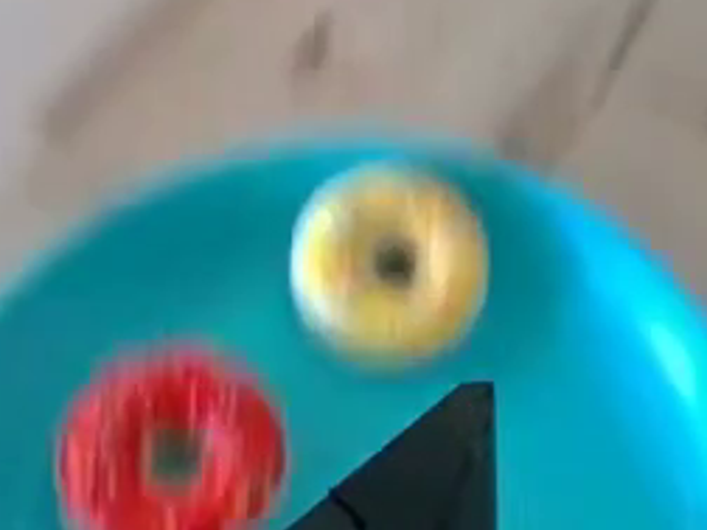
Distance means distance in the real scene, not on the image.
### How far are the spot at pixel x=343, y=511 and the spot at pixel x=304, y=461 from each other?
Close to 0.156 metres.

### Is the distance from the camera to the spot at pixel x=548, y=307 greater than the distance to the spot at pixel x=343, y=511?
Yes.

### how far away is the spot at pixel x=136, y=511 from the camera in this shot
Close to 0.206 metres.

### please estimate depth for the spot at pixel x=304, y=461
The spot at pixel x=304, y=461 sits about 0.227 metres away.

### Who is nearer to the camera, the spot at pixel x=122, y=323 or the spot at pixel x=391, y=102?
The spot at pixel x=122, y=323, by the look of it.

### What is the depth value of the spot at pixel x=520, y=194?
About 0.244 metres.

